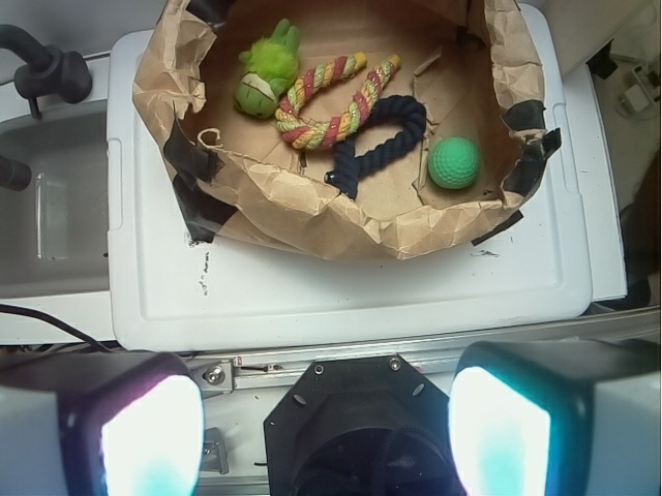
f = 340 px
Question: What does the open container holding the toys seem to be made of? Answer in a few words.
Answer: Crumpled brown paper

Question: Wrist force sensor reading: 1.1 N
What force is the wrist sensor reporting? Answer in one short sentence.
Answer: The wrist sensor is reporting 1.1 N.

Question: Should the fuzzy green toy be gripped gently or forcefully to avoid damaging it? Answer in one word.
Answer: Gently

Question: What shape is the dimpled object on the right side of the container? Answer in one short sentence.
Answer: It is round like a ball.

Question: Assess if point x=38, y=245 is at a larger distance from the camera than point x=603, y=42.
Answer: Yes.

